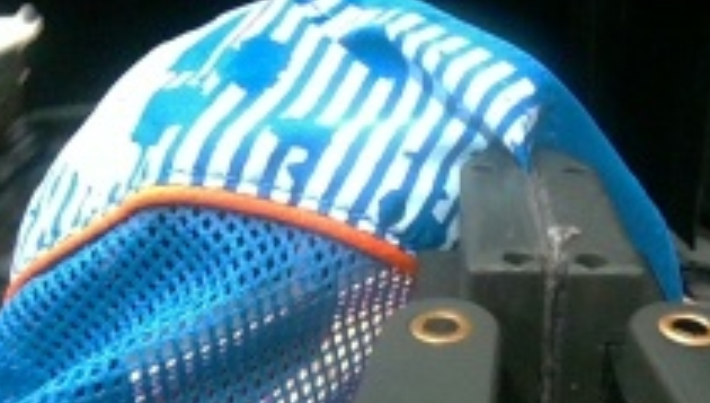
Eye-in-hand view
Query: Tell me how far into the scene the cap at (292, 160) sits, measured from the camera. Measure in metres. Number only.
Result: 0.131
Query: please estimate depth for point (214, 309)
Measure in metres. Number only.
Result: 0.123
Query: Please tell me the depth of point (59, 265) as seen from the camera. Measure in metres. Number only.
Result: 0.126
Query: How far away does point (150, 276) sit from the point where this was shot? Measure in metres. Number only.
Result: 0.127
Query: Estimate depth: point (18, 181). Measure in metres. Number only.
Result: 0.338
